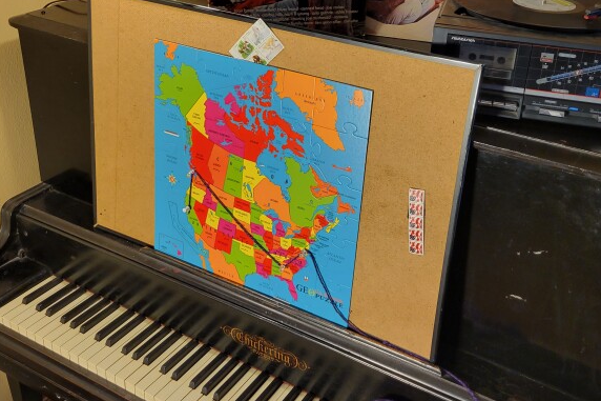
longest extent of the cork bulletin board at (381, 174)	2.0 ft
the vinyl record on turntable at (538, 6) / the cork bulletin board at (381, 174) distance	1.2 ft
